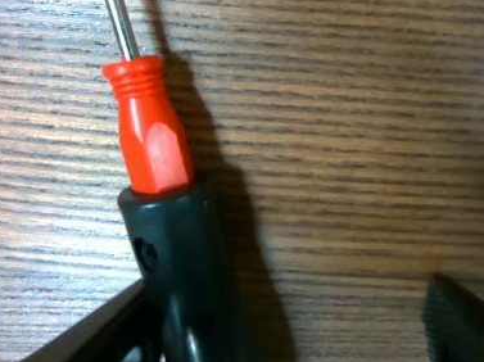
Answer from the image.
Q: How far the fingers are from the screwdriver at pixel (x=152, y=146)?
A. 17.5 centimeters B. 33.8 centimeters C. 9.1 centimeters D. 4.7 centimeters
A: D
